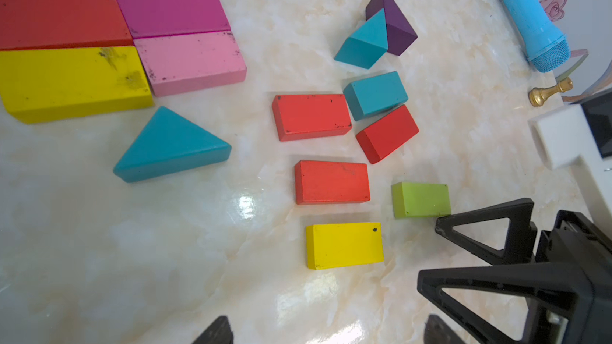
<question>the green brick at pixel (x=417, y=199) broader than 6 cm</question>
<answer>No.</answer>
